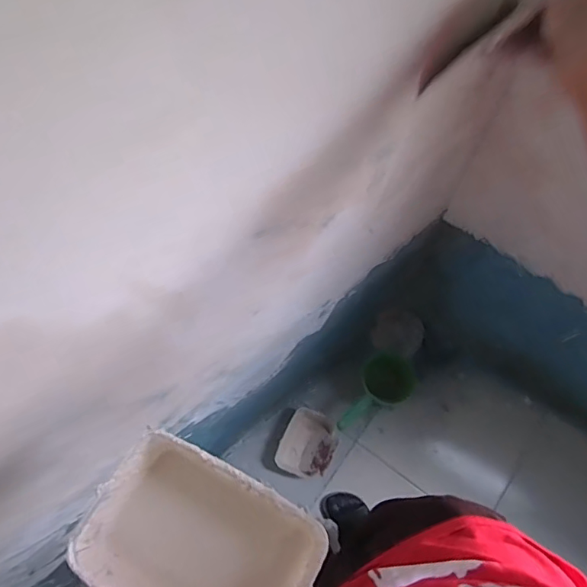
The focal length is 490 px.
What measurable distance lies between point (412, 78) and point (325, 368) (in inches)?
40.45

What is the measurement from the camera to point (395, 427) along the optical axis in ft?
4.535

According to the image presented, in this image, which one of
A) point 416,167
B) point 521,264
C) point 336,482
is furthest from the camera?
point 336,482

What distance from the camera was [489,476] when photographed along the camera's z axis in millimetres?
1371

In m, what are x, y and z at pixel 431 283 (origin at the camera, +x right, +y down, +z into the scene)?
(0.371, -0.024, 1.321)

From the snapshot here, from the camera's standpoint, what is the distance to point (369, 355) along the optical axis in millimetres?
1380

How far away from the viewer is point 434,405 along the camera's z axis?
140.1 cm

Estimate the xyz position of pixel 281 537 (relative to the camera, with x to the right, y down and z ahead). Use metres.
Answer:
(-0.011, 0.218, 0.428)

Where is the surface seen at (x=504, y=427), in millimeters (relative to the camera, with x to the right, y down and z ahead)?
(594, 378, 1369)

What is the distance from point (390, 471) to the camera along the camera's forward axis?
1.338 metres

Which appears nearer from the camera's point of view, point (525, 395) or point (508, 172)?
point (508, 172)

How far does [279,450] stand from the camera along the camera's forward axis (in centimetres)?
130.3

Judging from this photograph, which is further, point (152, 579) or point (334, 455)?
point (334, 455)

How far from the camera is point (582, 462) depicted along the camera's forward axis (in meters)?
1.256

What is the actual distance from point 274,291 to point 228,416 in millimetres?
792

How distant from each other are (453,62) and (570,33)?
0.406 ft

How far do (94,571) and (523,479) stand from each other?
4.251 feet

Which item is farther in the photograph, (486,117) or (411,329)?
(411,329)

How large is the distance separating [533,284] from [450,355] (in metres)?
0.472

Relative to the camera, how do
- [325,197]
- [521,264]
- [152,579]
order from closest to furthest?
[152,579] → [325,197] → [521,264]

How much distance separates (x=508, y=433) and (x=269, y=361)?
85.9 centimetres

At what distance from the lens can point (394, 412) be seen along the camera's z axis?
4.533 ft

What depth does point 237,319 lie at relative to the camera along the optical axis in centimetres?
62.1
